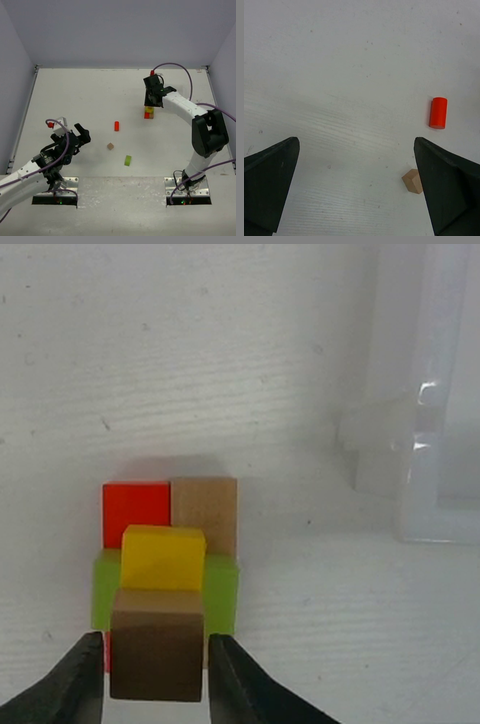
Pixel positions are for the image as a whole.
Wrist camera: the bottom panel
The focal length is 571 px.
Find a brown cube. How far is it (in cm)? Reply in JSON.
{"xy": [158, 630], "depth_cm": 14.5}
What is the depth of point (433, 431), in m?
0.157
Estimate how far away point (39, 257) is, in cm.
22.0
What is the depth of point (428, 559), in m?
0.240
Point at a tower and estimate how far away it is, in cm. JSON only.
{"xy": [164, 559], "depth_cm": 16.9}
